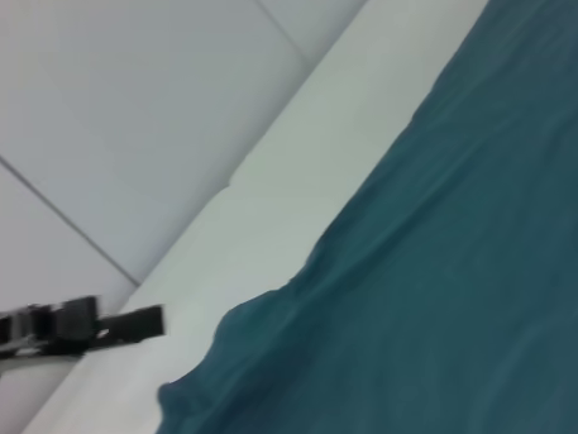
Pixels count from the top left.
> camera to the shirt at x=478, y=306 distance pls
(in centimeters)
45.2cm.
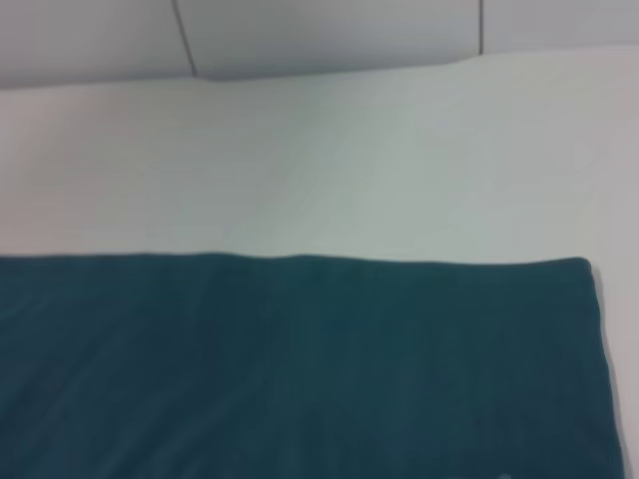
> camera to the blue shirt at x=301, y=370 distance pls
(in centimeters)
39.6cm.
